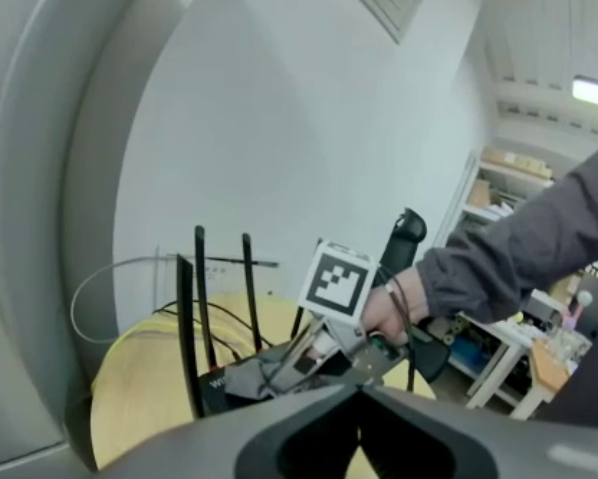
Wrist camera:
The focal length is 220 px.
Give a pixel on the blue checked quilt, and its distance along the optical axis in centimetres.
I don't see any blue checked quilt in this image.
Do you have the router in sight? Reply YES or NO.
YES
